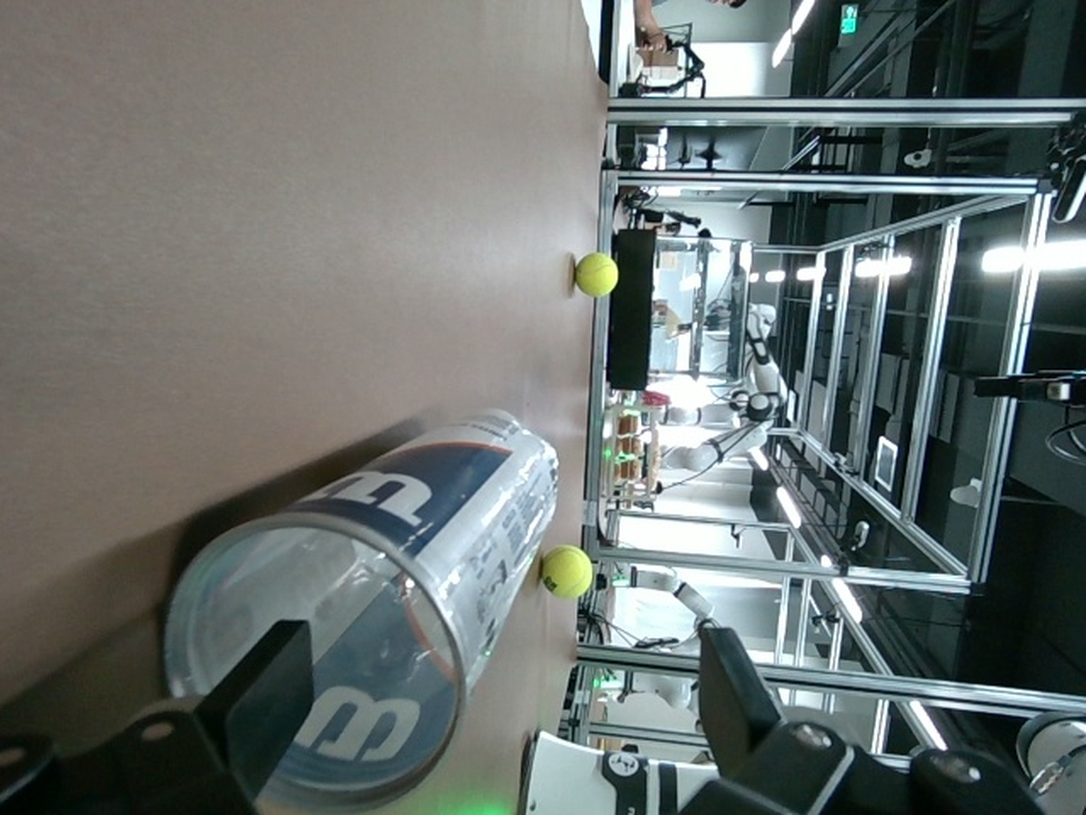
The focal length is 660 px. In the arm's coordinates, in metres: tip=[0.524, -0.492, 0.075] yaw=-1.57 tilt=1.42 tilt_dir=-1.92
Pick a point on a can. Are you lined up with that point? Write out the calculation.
Can: pixel (401, 561)
Going straight down, the gripper lands at: (454, 658)
Offset right in the picture: about 0.006 m (measured parallel to the ground, though from here the point appears left of the landing spot)
Offset up in the picture: about 0.024 m
Picture right, in the arm's axes = (cos(yaw), sin(yaw)) = (cos(-1.57), sin(-1.57)) = (0.001, -1.000)
Picture up, in the arm's axes = (-sin(yaw), cos(yaw)) = (1.000, 0.001)
Move = offset right * picture right + offset up * picture up = 0.006 * (0.001, -1.000) + 0.024 * (1.000, 0.001) = (0.024, -0.006) m
New position = tip + move = (0.524, -0.492) + (0.024, -0.006) = (0.548, -0.498) m
Length of the move = sqrt(0.024^2 + (-0.006)^2) = 0.025 m
Lined up (within 0.02 m)? 0.025 >= 0.02, so no
